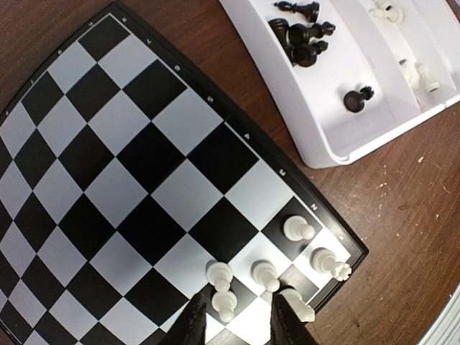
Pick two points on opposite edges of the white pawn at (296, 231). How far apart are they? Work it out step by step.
Real span ~ 1.5 cm
Edge pixels: (289, 239), (306, 222)
Span in pixels = sqrt((306 - 289)**2 + (239 - 222)**2) = 24 px
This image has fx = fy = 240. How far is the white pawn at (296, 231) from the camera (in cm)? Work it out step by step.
Depth = focal length * real span / span in pixels = 240 * 1.5 / 24 = 15.0 cm
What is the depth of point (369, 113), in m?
0.176
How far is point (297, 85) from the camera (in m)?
0.128
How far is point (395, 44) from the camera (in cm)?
18.5
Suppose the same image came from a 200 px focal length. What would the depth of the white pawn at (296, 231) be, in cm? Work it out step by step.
Depth = focal length * real span / span in pixels = 200 * 1.5 / 24 = 12.5 cm
